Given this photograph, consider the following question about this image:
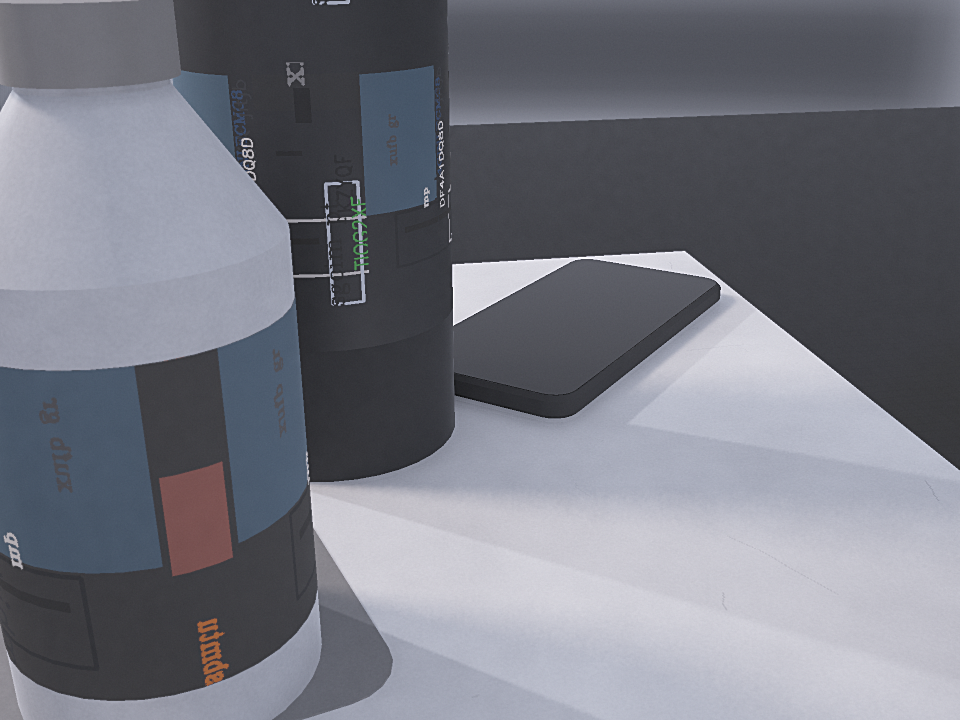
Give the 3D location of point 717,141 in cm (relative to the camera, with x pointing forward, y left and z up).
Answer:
(432.2, -97.3, 89.5)

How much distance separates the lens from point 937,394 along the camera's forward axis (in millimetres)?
1966

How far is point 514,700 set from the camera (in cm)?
21.6

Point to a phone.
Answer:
(573, 334)

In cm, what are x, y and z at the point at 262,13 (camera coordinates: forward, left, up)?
(25.4, 5.2, 8.3)

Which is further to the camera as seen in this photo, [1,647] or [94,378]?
[1,647]

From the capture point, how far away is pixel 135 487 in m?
0.178

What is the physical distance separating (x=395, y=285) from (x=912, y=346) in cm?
211.5

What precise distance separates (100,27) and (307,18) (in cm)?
9.4

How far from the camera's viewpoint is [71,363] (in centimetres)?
16.9

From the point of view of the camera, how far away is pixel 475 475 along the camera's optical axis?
306 millimetres

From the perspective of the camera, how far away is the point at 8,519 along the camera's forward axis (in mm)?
184

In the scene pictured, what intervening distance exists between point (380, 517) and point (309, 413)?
0.036m

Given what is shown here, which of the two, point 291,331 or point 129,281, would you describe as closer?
point 129,281

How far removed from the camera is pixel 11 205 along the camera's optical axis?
168mm

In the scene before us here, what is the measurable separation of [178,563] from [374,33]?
141 millimetres

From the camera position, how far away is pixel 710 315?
431 millimetres

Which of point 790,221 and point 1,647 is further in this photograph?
point 790,221
